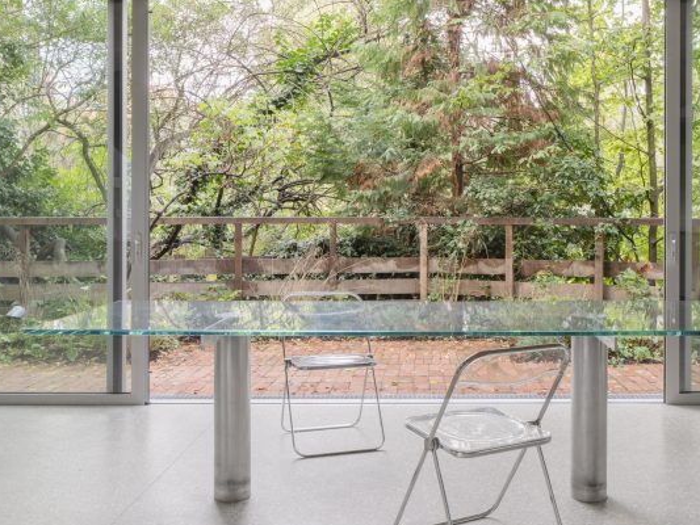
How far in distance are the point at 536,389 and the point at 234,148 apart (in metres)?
3.80

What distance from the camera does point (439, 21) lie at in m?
7.45

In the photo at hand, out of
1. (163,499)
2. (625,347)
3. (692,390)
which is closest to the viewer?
(163,499)

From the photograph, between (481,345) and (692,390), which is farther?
(481,345)

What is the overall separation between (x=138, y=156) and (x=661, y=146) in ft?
16.5

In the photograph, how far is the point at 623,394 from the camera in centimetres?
495

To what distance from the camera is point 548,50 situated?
23.7 ft

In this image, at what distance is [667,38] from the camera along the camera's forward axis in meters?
4.45

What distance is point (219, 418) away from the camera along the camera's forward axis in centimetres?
307

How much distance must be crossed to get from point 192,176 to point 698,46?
4.67 meters

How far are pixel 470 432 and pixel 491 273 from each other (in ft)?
15.0

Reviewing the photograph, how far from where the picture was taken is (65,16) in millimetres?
4652

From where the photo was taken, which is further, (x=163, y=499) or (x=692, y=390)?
(x=692, y=390)

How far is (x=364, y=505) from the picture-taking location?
10.00 ft

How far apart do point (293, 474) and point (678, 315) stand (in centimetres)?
179

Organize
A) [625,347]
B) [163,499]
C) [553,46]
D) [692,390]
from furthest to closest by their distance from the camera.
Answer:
[553,46]
[625,347]
[692,390]
[163,499]

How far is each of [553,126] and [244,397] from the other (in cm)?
518

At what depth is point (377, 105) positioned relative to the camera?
7478mm

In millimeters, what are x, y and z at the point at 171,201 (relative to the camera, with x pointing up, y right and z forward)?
(593, -1710, 7358)

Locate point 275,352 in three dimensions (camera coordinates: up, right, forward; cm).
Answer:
(-79, -66, 679)

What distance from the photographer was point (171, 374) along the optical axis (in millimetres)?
5816

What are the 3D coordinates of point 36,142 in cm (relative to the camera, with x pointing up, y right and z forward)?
(74, -192, 473)

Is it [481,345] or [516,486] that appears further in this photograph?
[481,345]
